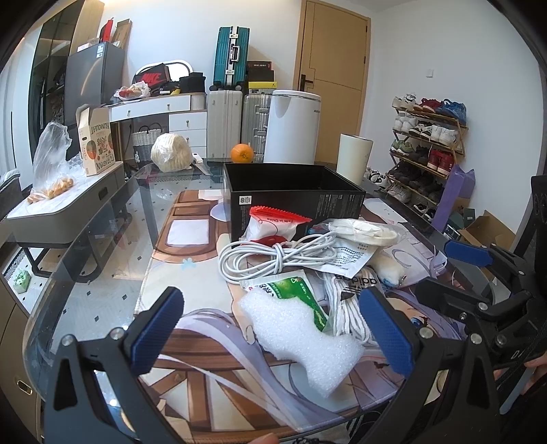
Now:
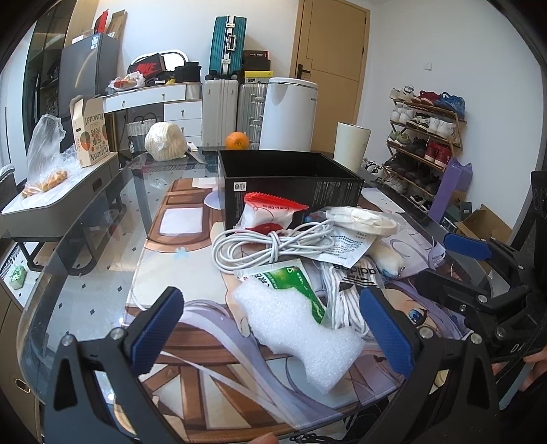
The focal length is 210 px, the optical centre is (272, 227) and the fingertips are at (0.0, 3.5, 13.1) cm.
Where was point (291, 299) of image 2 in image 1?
[295, 308]
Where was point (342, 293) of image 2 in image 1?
[343, 303]
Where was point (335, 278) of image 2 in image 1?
[336, 288]
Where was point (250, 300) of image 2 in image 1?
[255, 309]
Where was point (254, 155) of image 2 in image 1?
[259, 169]
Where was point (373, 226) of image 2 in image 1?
[374, 238]
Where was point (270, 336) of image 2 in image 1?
[274, 343]
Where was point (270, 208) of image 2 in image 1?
[274, 221]
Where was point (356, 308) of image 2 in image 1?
[356, 316]
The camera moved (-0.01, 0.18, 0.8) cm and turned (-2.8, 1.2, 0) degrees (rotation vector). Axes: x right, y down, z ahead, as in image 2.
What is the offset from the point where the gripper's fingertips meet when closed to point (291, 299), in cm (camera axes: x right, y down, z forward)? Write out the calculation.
In image 1: (295, 308)
Lens distortion: small
With the camera's turn undone = (295, 308) rotated by (2.8, -1.2, 0) degrees = (290, 296)
Parallax in y = 296 − 299 = -3 px, too small to triangulate
Depth by eye ≈ 13.0 cm
Right of the camera ≈ 1.3 cm
Down from the camera ≈ 4.7 cm
Offset = (right, down, depth) − fingertips = (1.3, 4.7, 13.0) − (0.0, 3.5, 13.1) = (1.3, 1.2, -0.1) cm
Would closing now pinch that exact spot? maybe
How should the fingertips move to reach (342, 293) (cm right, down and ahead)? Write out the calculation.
In image 1: (343, 303)
Lens distortion: small
With the camera's turn undone = (343, 303) rotated by (2.8, -1.2, 0) degrees = (337, 291)
Parallax in x = 337 − 342 = -5 px, too small to triangulate
Depth by eye ≈ 15.8 cm
Right of the camera ≈ 5.7 cm
Down from the camera ≈ 5.4 cm
Offset = (right, down, depth) − fingertips = (5.7, 5.4, 15.8) − (0.0, 3.5, 13.1) = (5.7, 1.9, 2.7) cm
Would closing now pinch that exact spot? no
